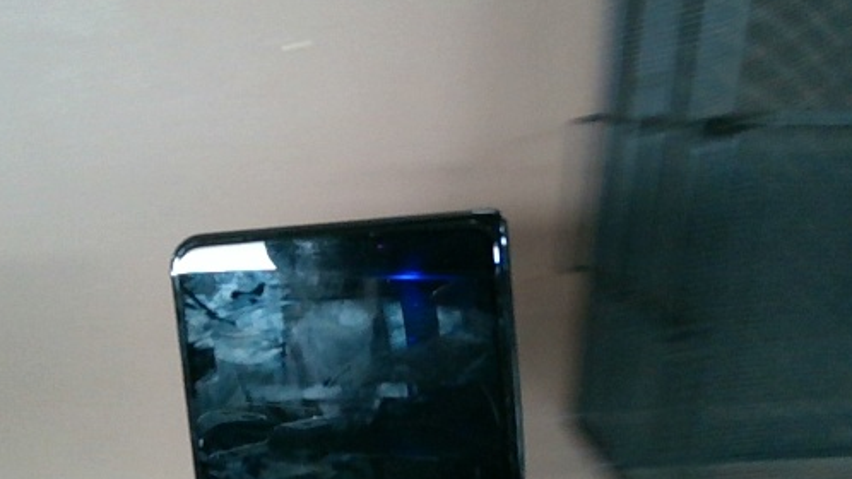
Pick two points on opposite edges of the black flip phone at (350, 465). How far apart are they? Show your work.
Physical size ≈ 7.3 cm
Opposite edges: (198, 476), (520, 454)
Size in pixels = √((520 - 198)² + (476 - 454)²) = 323 px
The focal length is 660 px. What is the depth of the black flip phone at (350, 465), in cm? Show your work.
Distance = focal length × physical size / size in pixels = 660 × 7.3 / 323 = 14.9 cm
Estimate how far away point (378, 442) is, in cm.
14.7
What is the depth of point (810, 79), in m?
0.394
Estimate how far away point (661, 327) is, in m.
0.299
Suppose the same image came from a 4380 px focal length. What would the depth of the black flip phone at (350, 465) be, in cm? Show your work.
Distance = focal length × physical size / size in pixels = 4380 × 7.3 / 323 = 99.0 cm
